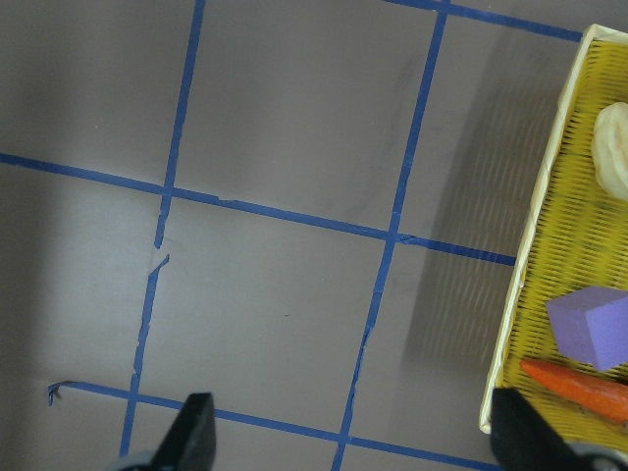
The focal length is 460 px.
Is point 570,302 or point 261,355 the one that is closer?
point 570,302

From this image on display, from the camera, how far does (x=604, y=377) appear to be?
0.484 meters

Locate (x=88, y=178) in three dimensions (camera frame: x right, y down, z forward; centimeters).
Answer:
(-24.0, -6.2, 48.1)

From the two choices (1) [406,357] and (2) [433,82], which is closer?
(2) [433,82]

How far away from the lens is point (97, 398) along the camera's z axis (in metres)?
0.513

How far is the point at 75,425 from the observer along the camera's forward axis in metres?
0.518

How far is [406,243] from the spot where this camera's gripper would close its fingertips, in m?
0.337

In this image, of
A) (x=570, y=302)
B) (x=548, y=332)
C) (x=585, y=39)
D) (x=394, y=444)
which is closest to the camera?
(x=585, y=39)

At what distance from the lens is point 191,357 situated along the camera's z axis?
19.84 inches

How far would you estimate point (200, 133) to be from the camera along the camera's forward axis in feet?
1.551

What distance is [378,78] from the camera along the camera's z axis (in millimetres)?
462

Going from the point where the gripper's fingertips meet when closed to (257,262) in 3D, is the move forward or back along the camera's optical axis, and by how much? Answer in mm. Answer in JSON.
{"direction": "forward", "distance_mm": 328}

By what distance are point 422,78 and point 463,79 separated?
0.136 feet

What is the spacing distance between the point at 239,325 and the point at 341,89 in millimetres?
272

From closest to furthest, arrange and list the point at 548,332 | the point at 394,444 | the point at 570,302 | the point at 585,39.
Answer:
1. the point at 585,39
2. the point at 570,302
3. the point at 548,332
4. the point at 394,444

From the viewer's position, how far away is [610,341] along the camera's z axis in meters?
0.420

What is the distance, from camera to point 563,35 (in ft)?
1.487

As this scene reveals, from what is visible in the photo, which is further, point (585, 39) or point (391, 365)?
point (391, 365)

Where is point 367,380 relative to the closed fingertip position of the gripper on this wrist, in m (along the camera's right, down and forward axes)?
(0.045, 0.100, 0.342)

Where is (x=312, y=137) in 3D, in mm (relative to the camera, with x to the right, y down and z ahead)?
(-3, -103, 471)

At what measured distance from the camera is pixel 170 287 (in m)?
0.495

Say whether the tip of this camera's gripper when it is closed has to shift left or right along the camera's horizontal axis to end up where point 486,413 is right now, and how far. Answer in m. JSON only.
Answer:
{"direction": "right", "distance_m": 0.150}

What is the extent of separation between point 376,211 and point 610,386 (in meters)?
0.299

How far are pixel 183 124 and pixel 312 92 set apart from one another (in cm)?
13.8

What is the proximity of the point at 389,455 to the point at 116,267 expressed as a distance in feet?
1.208

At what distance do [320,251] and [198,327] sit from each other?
158 millimetres

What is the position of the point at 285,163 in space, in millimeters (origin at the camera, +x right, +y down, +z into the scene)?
(-32, -77, 475)
